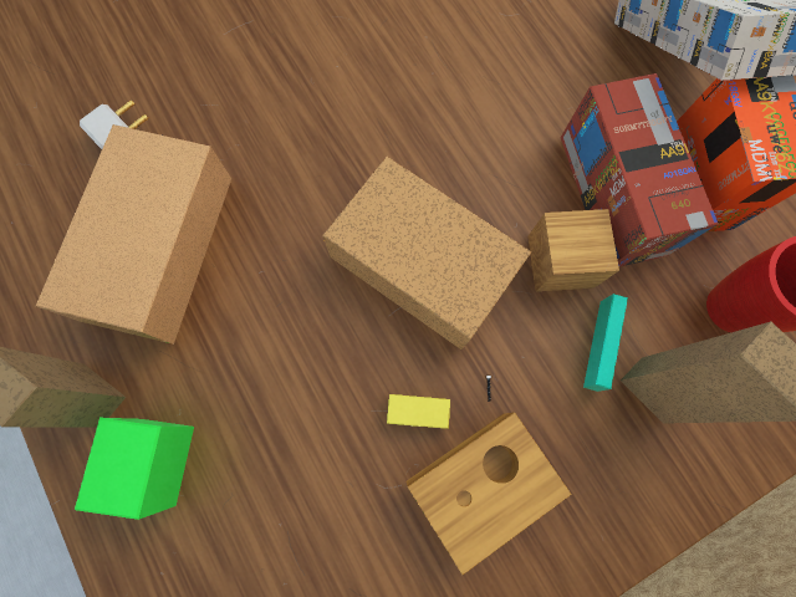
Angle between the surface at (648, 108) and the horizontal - 0 deg
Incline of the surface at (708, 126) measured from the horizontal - 90 deg
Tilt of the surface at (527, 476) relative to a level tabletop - 0 deg
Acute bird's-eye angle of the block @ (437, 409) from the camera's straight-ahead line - 88 deg
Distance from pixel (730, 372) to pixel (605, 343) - 105 millimeters
